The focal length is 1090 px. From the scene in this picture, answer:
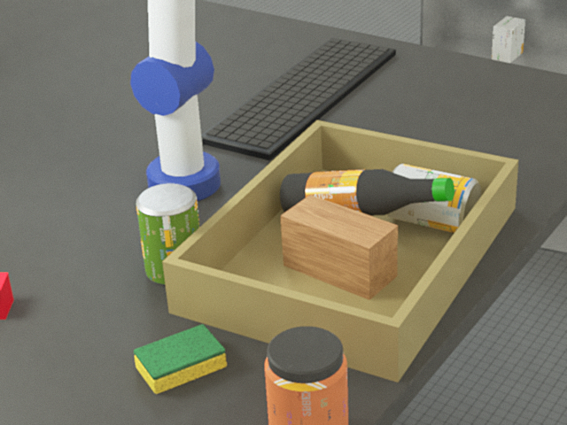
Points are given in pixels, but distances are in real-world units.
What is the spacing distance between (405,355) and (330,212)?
0.766 feet

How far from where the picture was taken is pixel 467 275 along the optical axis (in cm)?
134.1

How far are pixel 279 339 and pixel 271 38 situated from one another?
1070mm

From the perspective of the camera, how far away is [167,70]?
1.425 meters

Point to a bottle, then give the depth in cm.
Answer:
(365,189), 137.3 cm

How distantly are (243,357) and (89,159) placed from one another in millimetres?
550

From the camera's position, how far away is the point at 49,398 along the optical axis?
46.84 inches

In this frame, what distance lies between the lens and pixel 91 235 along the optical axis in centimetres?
147.2

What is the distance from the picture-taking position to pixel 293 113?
5.652 ft

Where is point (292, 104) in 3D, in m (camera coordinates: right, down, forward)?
(0.015, -0.173, 1.750)

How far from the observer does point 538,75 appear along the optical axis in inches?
72.46

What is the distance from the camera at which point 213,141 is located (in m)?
1.666

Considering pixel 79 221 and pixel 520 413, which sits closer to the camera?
pixel 79 221

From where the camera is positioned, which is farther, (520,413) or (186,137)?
(520,413)

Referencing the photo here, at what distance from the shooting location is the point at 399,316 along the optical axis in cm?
116.3

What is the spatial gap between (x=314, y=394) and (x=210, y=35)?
3.808 ft

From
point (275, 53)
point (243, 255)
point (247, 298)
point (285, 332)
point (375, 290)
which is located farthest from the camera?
point (275, 53)

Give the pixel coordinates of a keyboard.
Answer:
(297, 98)

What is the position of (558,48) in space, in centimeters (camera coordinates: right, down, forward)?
(60.9, -36.4, 240.4)
